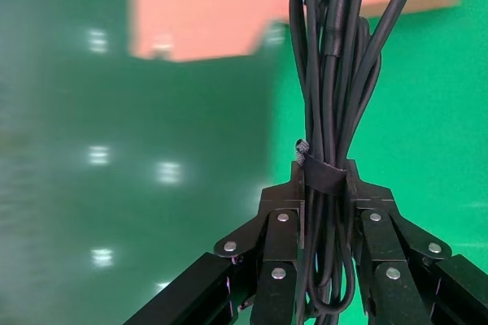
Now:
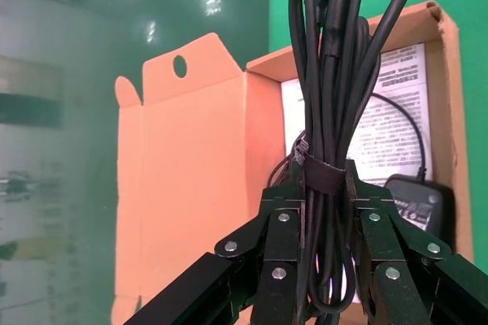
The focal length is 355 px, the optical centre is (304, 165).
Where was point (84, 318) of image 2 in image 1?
[0, 94]
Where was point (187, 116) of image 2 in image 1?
out of view
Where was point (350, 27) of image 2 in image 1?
moved
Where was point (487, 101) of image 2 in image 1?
out of view
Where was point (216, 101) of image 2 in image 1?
out of view
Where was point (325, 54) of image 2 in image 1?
moved
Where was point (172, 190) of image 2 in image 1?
out of view
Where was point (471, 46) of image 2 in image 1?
out of view
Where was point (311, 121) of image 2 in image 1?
on the gripper
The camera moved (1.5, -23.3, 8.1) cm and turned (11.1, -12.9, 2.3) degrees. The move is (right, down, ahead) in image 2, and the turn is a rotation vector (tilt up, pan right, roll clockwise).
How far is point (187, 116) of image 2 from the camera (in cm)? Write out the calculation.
Match in image 1: out of view, so can't triangulate
Estimated depth ≈ 39.1 cm
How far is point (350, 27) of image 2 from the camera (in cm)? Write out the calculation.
Match in image 1: it moved, so can't triangulate
Estimated depth ≈ 13.6 cm
